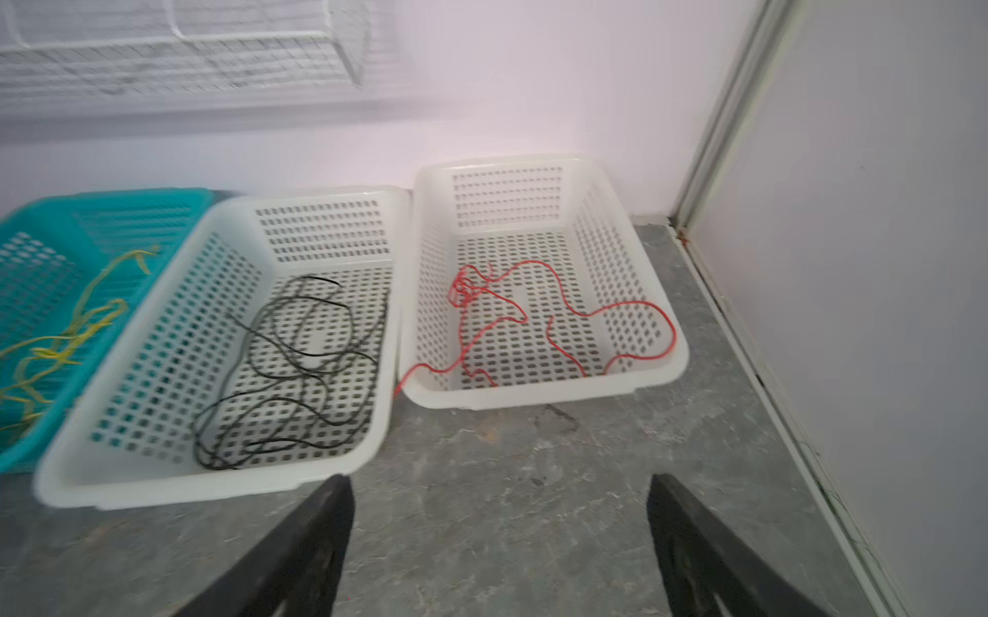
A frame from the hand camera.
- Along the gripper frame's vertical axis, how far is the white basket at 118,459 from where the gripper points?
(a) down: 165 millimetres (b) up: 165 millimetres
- a
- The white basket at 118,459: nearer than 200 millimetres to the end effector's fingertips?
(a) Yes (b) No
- b
